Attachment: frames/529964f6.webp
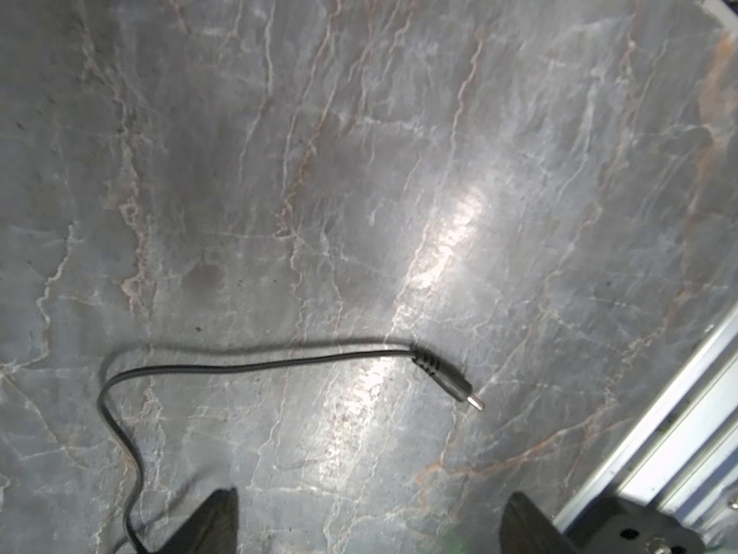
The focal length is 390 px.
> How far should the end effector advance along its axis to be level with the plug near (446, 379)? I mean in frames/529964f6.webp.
Roughly 5.9 centimeters.
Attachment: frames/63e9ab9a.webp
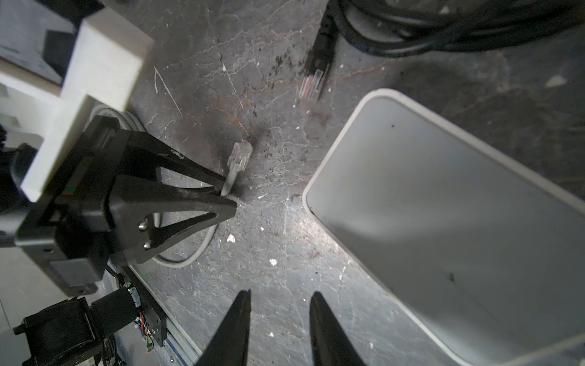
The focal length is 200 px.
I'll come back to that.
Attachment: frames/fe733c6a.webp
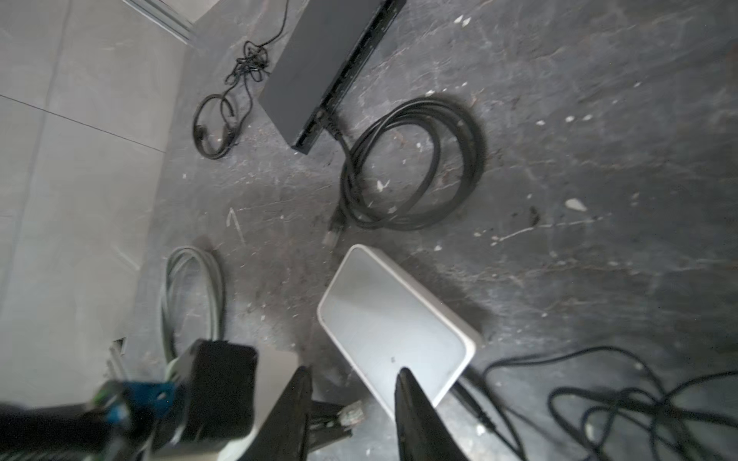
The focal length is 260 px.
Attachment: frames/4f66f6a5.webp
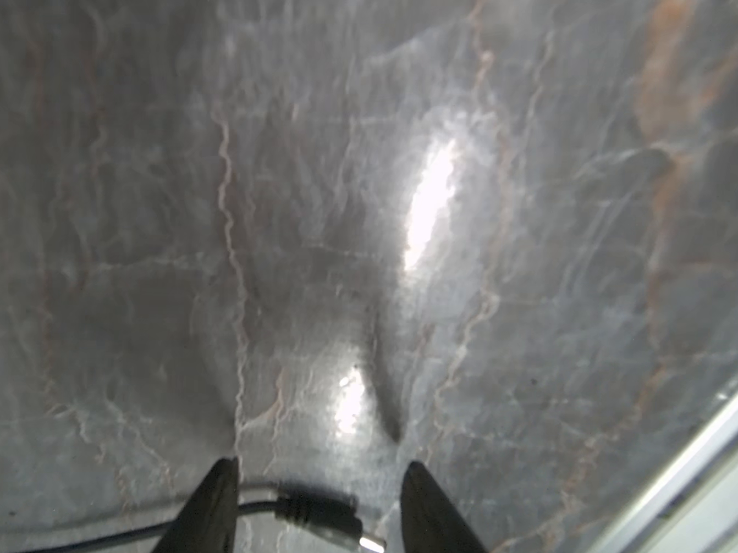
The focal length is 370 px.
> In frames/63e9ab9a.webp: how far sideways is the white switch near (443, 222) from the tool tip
6.6 centimeters to the right.
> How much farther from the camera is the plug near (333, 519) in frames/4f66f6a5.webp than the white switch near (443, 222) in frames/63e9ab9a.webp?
2.9 centimeters.
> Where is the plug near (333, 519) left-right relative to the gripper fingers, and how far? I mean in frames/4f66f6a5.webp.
0.5 centimeters to the right.
